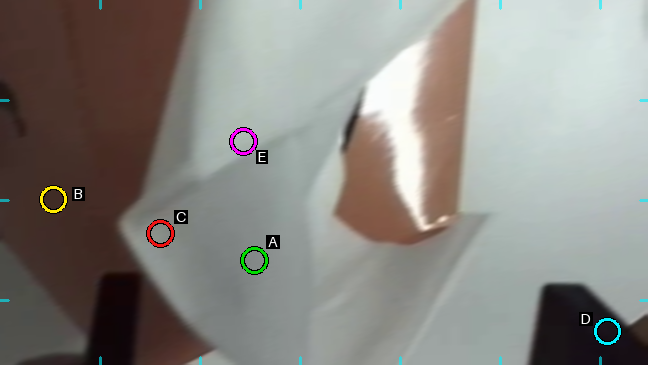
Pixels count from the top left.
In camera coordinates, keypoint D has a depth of 15 centimeters.
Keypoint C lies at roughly 11 centimeters from the camera.
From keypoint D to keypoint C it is 8 centimeters.
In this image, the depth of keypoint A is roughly 12 centimeters.
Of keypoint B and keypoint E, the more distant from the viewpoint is keypoint B.
